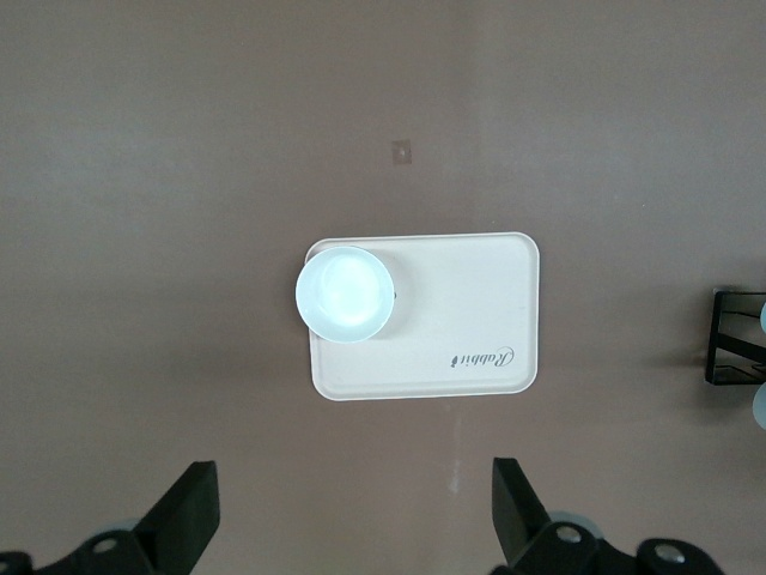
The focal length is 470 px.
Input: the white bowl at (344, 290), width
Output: 0.119 m
